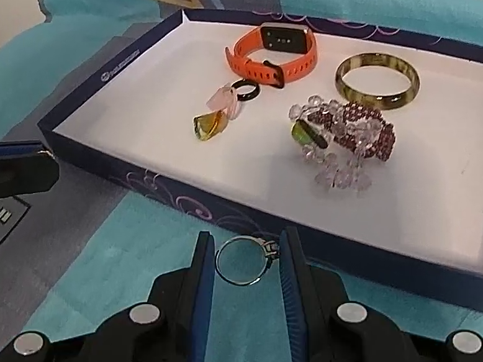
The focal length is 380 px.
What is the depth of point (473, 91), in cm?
24.0
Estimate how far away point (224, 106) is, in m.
0.266
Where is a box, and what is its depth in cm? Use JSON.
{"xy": [436, 225], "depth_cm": 17.5}
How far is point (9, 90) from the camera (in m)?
0.363
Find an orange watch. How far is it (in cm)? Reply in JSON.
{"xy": [295, 40], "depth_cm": 29.9}
